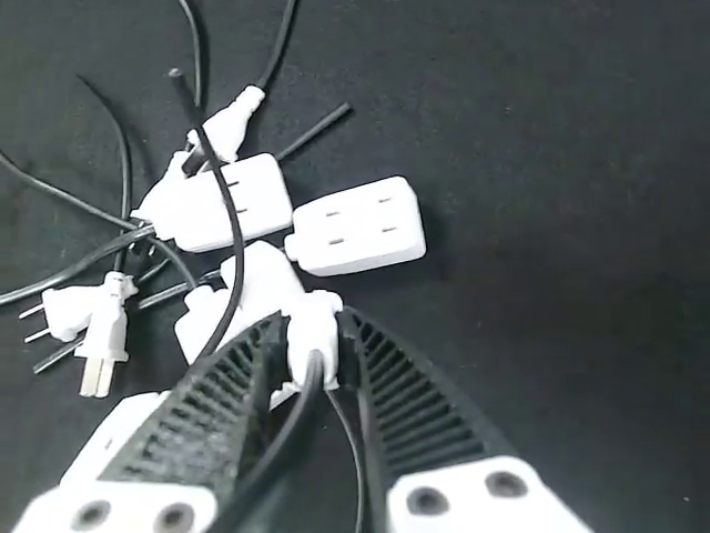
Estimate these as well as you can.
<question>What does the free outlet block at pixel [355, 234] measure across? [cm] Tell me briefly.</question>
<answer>Just about 3.2 cm.</answer>
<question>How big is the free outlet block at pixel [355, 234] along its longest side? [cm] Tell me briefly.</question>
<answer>Around 5.3 cm long.</answer>
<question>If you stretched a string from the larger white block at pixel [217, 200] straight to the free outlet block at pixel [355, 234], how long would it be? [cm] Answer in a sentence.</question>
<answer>It comes to 5.9 cm.</answer>
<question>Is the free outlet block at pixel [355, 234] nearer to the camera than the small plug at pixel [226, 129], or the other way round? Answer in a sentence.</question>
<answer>That's the free outlet block.</answer>
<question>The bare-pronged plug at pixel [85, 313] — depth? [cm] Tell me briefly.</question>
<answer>22.6 cm.</answer>
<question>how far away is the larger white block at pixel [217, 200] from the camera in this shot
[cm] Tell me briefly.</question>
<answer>Roughly 20.5 cm from the viewpoint.</answer>
